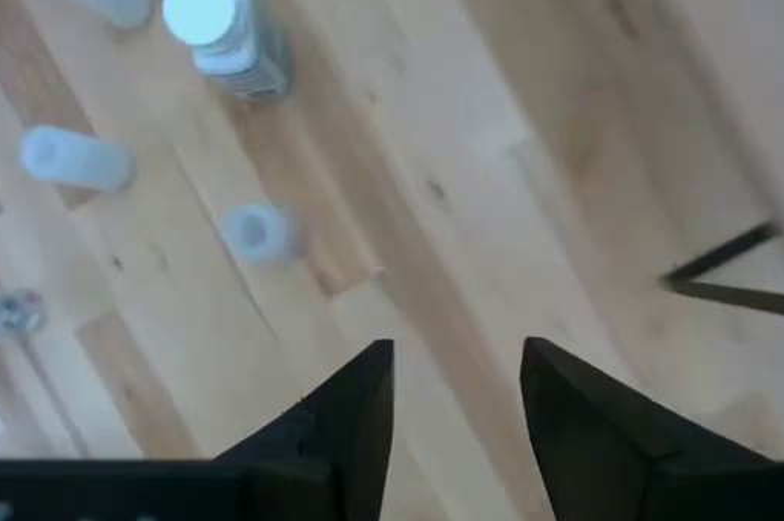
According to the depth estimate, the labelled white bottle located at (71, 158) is 11 in from the camera.
